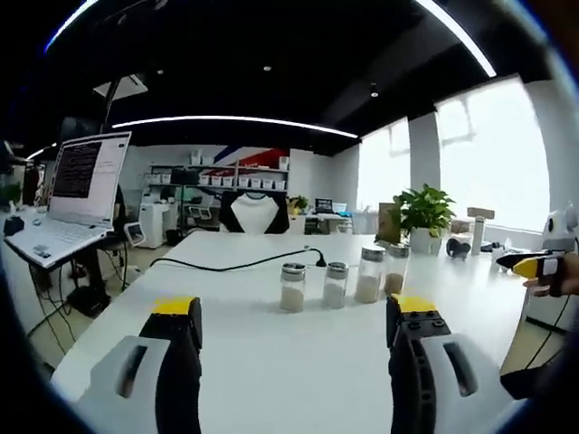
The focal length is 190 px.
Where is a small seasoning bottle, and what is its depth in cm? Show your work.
Pixel: (292, 271)
Edges: (281, 286), (304, 288)
Span in pixels = sqrt((304 - 281)^2 + (288 - 286)^2) = 23 px
True span ≈ 4.1 cm
Distance from the camera = focal length * true span / span in pixels = 190 * 4.1 / 23 = 33.9 cm
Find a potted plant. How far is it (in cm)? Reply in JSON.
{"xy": [422, 214], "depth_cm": 82.2}
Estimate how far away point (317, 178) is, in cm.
539.3
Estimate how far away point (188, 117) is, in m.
3.04
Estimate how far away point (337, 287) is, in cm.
34.6
